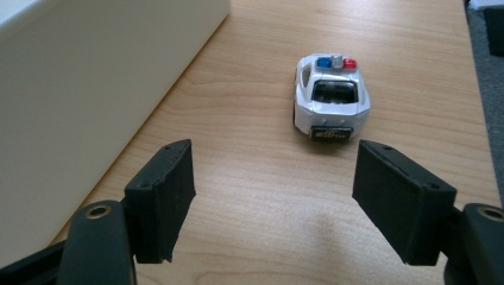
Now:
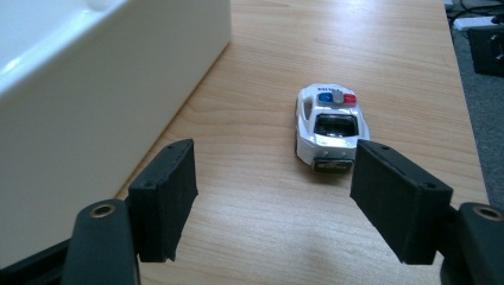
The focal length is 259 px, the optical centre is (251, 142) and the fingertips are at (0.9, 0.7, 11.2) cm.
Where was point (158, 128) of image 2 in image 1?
[153, 102]
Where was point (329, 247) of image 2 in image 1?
[333, 222]
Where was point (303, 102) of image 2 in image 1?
[302, 71]
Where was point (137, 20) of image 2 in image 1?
out of view
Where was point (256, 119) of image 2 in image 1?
[254, 90]
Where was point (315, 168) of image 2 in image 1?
[313, 137]
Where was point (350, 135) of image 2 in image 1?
[349, 102]
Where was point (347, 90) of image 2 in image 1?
[348, 57]
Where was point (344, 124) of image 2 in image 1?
[343, 91]
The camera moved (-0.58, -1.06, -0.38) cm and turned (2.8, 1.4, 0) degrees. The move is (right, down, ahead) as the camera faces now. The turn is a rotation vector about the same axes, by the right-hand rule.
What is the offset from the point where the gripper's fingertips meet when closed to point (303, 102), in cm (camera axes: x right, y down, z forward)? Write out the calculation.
Same point in image 1: (302, 71)
Lens distortion: small, but there's too little parallax to triangulate reliably
Depth ≈ 16.2 cm
Right of the camera = (x - centre x) × depth / focal length = (303 - 251) × 16.2 / 259 = 3.3 cm
Down from the camera = (y - centre y) × depth / focal length = (102 - 142) × 16.2 / 259 = -2.5 cm
Offset = (right, down, depth) - fingertips = (3.3, -2.5, 16.2) - (0.9, 0.7, 11.2) = (2.4, -3.2, 5.0) cm
Between the fingers? no
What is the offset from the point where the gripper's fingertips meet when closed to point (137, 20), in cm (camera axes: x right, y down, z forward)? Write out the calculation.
Same point in image 1: out of view, so can't triangulate
Depth ≈ 12.4 cm
Right of the camera = (x - centre x) × depth / focal length = (137 - 251) × 12.4 / 259 = -5.5 cm
Down from the camera = (y - centre y) × depth / focal length = (20 - 142) × 12.4 / 259 = -5.8 cm
Offset = (right, down, depth) - fingertips = (-5.5, -5.8, 12.4) - (0.9, 0.7, 11.2) = (-6.4, -6.5, 1.2) cm
Between the fingers? no
